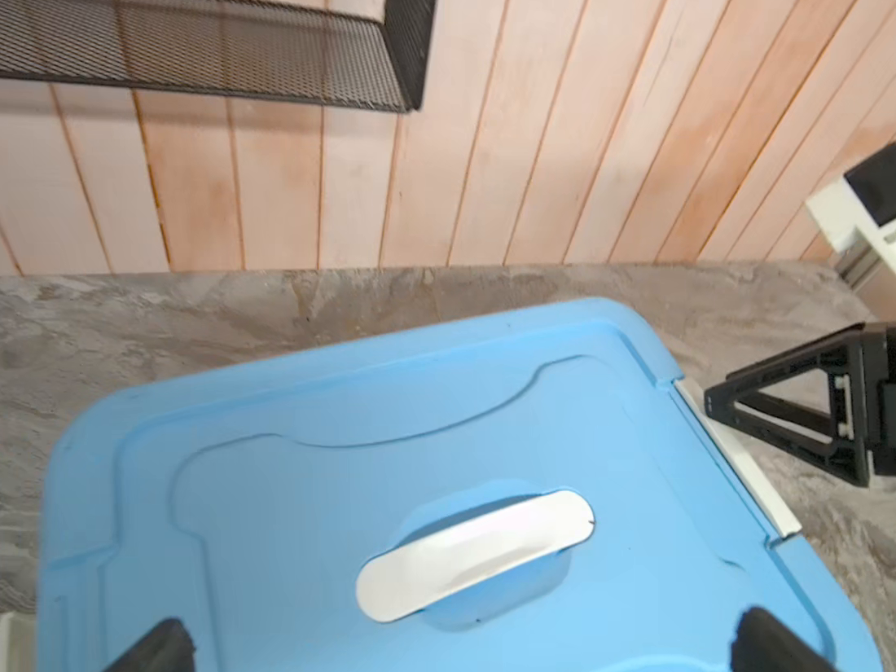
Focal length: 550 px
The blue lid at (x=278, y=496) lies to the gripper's left.
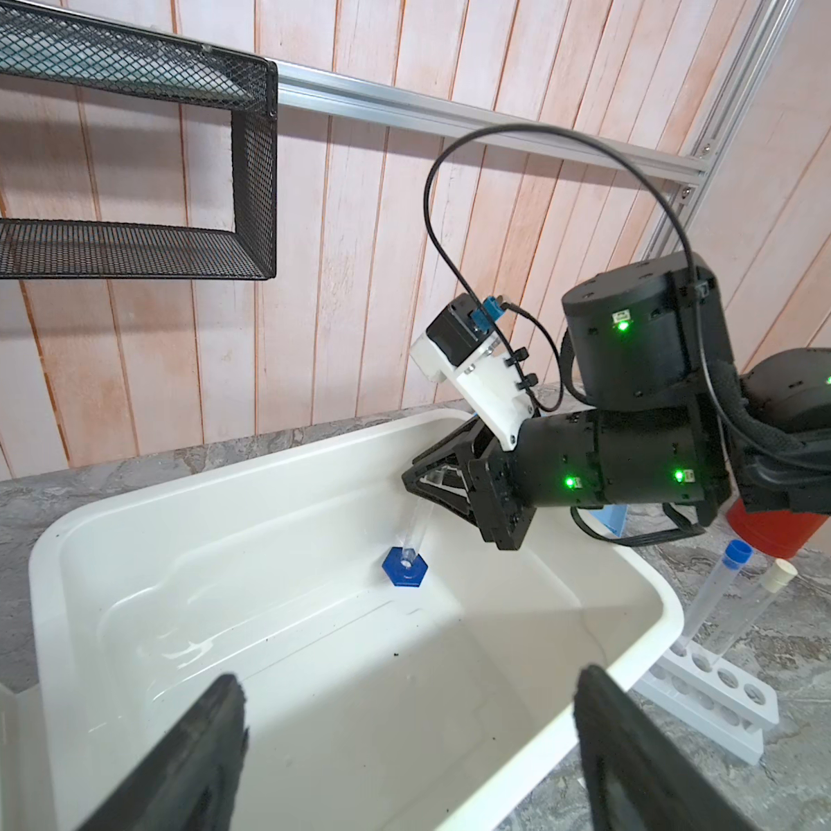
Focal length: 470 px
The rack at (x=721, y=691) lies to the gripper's right.
